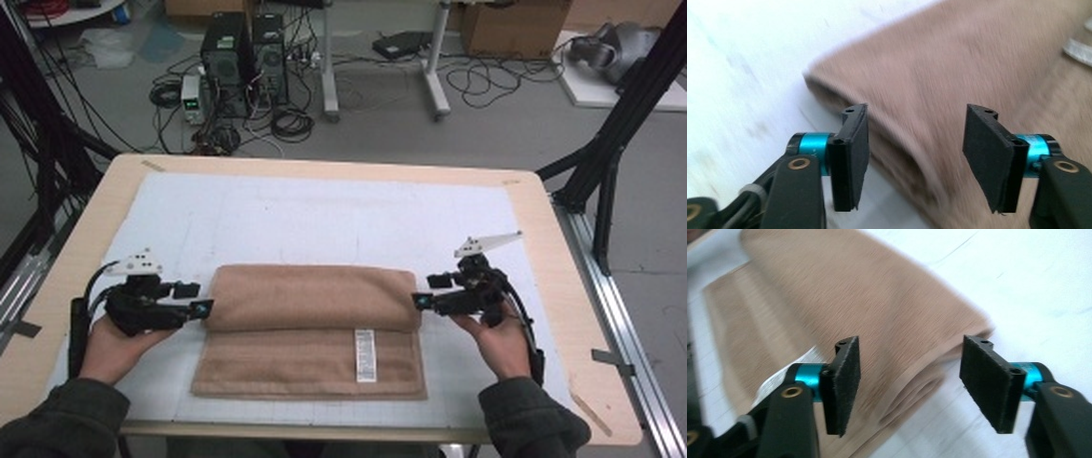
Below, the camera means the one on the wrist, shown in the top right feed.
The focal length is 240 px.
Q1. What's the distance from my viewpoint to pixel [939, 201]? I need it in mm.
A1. 145 mm.

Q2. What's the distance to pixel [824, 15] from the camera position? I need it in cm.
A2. 22.7 cm.

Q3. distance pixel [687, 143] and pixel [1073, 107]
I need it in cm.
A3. 30.9 cm.

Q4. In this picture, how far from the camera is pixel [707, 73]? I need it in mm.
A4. 169 mm.

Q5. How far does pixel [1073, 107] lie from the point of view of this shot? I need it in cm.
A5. 22.1 cm.

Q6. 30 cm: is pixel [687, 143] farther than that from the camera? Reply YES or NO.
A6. NO.

